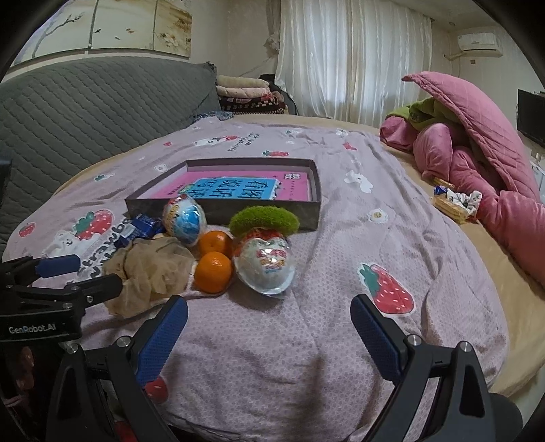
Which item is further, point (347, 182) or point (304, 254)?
point (347, 182)

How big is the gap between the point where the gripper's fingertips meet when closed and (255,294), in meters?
0.059

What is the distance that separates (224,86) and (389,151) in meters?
1.715

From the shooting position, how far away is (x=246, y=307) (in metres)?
0.173

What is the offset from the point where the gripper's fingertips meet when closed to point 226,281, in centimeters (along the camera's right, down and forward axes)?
(-4.2, 0.3, 5.6)

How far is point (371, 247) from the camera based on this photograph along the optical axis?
232mm

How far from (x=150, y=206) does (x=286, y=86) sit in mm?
2747

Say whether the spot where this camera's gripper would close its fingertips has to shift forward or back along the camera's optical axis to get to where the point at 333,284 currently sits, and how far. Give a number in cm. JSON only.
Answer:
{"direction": "forward", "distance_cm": 5.9}

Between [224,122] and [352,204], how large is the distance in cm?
101.1

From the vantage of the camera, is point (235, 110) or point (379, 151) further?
point (235, 110)

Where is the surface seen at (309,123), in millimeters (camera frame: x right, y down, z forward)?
(229, -669, 1079)

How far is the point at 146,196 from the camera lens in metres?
0.330

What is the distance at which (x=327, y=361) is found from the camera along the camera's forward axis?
129 mm

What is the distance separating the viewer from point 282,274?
167mm

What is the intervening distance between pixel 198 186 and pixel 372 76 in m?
2.915

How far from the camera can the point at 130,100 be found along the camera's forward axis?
2.319ft

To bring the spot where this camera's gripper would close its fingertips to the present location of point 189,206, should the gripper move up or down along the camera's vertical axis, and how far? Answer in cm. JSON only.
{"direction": "up", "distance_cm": 7.2}

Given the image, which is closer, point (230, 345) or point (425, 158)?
point (230, 345)

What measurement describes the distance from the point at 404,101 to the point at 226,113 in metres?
2.417

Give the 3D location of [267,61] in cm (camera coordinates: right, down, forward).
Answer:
(-4.5, -236.8, 204.5)

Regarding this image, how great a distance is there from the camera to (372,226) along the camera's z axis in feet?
0.899

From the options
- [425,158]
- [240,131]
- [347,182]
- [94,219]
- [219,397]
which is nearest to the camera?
[219,397]

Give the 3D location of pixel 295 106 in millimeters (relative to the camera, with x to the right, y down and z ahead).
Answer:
(319, -1706, 2320)

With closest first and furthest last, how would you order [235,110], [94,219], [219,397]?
[219,397] → [94,219] → [235,110]

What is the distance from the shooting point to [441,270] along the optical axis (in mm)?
186

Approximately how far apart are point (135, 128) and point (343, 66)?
257.3 cm

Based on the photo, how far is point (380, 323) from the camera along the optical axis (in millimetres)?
78
